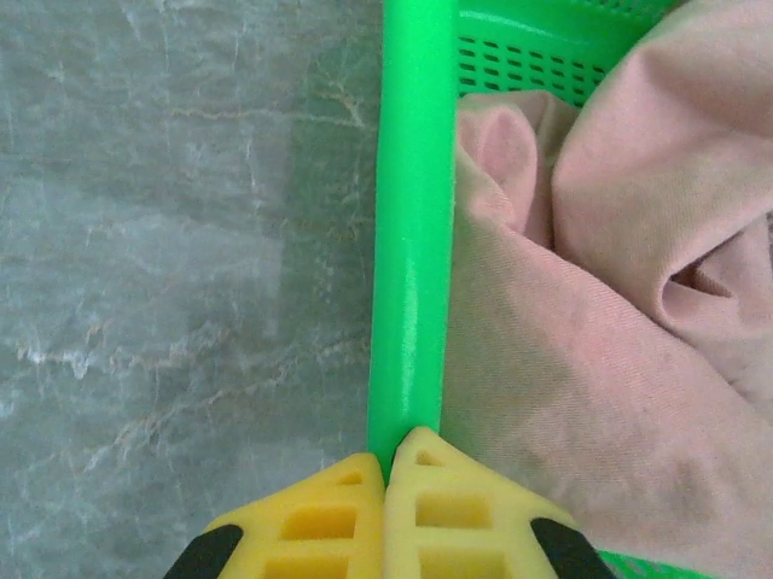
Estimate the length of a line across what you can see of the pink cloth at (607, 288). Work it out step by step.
True size ≈ 13.7 cm
Opposite edges: (607, 81), (607, 548)
Apparent size = 548 − 81 = 467 px
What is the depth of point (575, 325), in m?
0.113
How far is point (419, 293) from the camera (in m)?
0.096
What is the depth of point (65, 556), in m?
0.157
